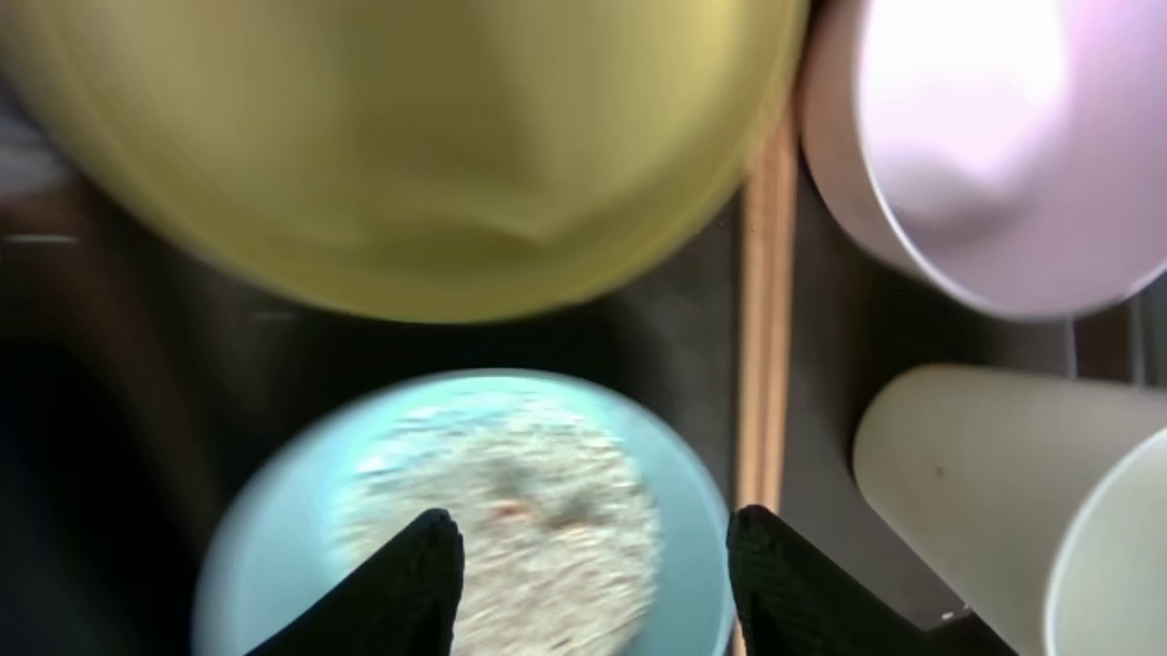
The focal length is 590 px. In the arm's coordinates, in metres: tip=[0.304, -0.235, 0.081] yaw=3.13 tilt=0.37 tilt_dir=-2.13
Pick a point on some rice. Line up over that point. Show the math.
Rice: at (504, 458)
Where the gripper would land: (531, 411)
Gap right in the image ≈ -0.008 m
Gap up in the image ≈ -0.014 m
Image right, in the arm's axes = (cos(yaw), sin(yaw)) = (cos(3.13), sin(3.13)) = (-1.000, 0.012)
Image up, in the arm's axes = (-sin(yaw), cos(yaw)) = (-0.012, -1.000)
Move = gap right * image right + gap up * image up = -0.008 * (-1.000, 0.012) + (-0.014) * (-0.012, -1.000) = (0.008, 0.014) m
New position = tip + move = (0.304, -0.235) + (0.008, 0.014) = (0.312, -0.221) m
Length of the move = sqrt(0.008^2 + 0.014^2) = 0.016 m
Lined up already (within 0.02 m)? 0.016 < 0.02, so yes
